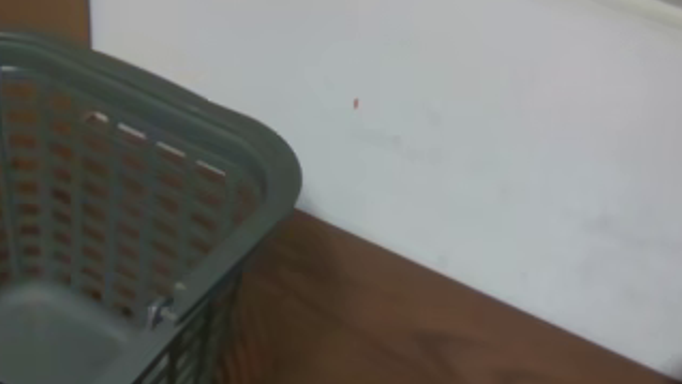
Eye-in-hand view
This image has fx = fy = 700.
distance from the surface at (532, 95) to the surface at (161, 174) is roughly 13.3 inches
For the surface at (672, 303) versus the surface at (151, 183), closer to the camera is the surface at (151, 183).
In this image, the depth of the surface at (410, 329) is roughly 28.5 inches.
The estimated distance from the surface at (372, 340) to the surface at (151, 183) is 11.5 inches.
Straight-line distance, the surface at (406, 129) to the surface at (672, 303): 12.5 inches.
